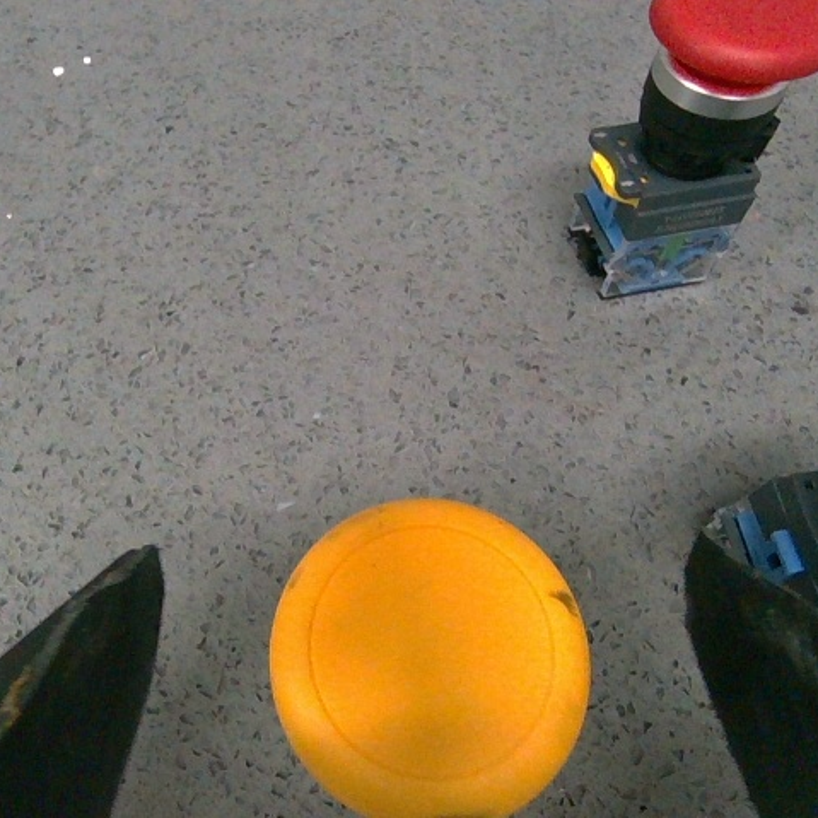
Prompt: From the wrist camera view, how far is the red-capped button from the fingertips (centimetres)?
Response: Roughly 12.4 cm.

